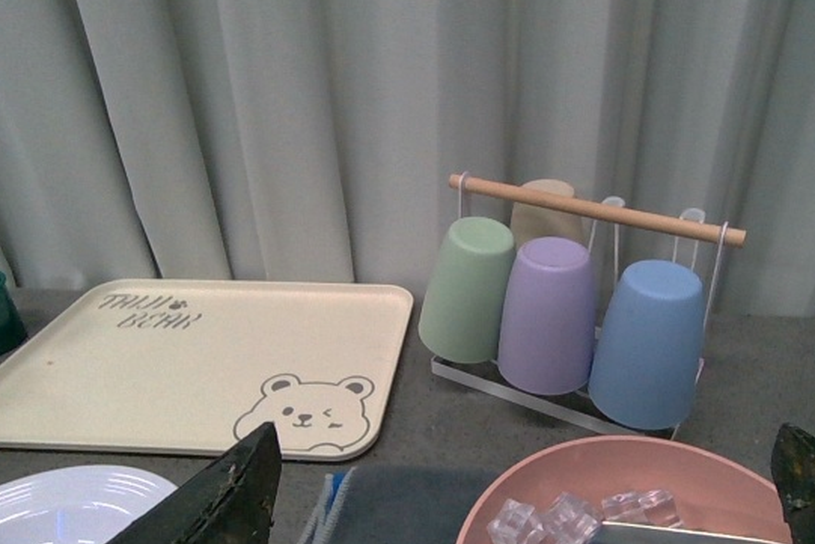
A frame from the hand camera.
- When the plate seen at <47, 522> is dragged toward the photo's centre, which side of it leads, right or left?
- right
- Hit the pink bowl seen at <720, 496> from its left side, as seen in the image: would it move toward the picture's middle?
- no
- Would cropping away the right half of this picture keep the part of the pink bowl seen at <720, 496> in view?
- no
